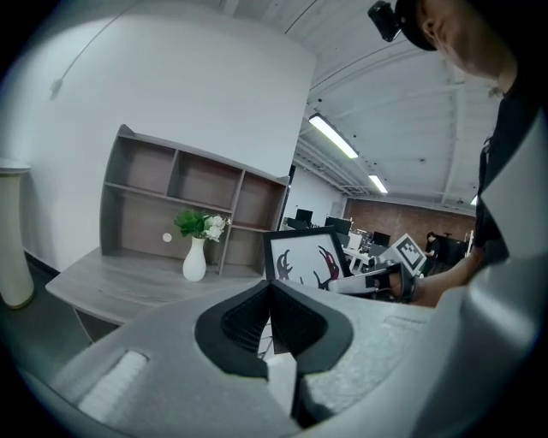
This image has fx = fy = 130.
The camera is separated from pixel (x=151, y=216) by 52.3 cm.
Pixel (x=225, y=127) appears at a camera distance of 62.7 cm.
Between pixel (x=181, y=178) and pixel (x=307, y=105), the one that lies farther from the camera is pixel (x=307, y=105).
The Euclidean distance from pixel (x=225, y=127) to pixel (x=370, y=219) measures 553.0 cm.
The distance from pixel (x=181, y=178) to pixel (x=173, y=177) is 9.0 cm.
